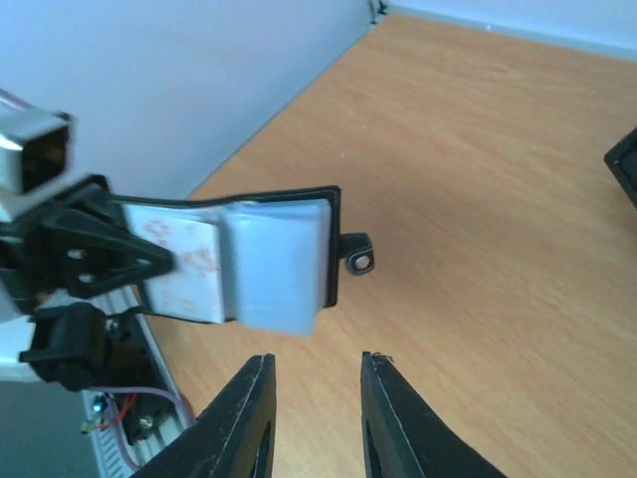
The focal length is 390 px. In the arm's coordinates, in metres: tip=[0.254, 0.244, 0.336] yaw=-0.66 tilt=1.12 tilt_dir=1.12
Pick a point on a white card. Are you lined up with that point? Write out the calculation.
White card: at (186, 293)
Going straight down, the gripper lands at: (461, 477)
Gap right in the picture ≈ -0.143 m
Gap up in the picture ≈ 0.100 m
Picture right, in the arm's axes = (cos(yaw), sin(yaw)) = (cos(-0.66), sin(-0.66)) = (0.790, -0.613)
Picture up, in the arm's axes = (-sin(yaw), cos(yaw)) = (0.613, 0.790)
Move = gap right × picture right + gap up × picture up = -0.143 × (0.790, -0.613) + 0.100 × (0.613, 0.790) = (-0.052, 0.167) m
New position = tip + move = (0.254, 0.244) + (-0.052, 0.167) = (0.202, 0.411) m
Distance to move = √((-0.052)² + 0.167²) = 0.175 m
Lined up (within 0.02 m)? 0.175 ≥ 0.02, so no
